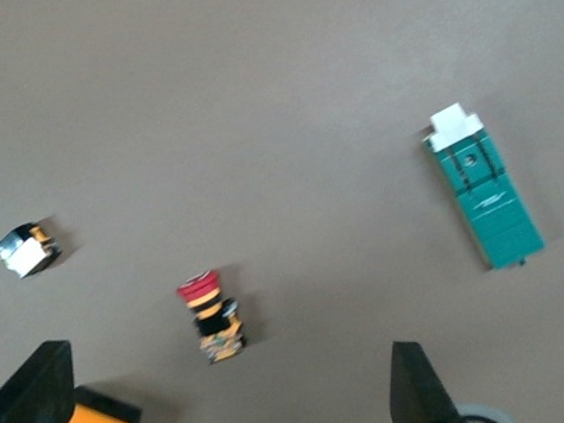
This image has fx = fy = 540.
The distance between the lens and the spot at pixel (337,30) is 18.1 inches.
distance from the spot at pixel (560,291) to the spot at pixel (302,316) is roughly 8.7 inches
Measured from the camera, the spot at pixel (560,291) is 18.0 inches away.
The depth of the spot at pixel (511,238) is 16.9 inches.
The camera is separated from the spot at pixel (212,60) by 19.0 inches.
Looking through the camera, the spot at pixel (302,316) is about 19.5 inches away.
